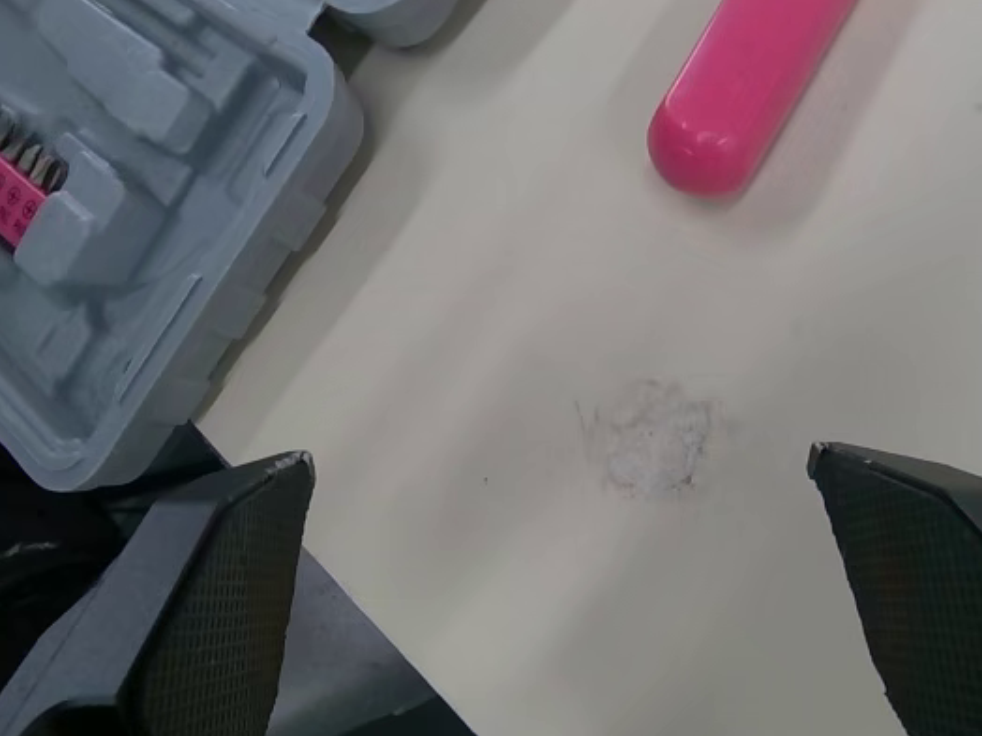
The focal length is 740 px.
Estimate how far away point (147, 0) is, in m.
0.184
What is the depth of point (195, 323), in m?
0.159
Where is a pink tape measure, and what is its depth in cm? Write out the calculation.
Location: (722, 115)
Endpoints: (708, 28), (804, 85)
Size in pixels = sqrt((804 - 708)^2 + (85 - 28)^2) = 112 px
Actual size ≈ 2.0 cm
Depth = focal length * actual size / size in pixels = 740 * 2.0 / 112 = 13.2 cm
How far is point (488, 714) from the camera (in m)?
0.148
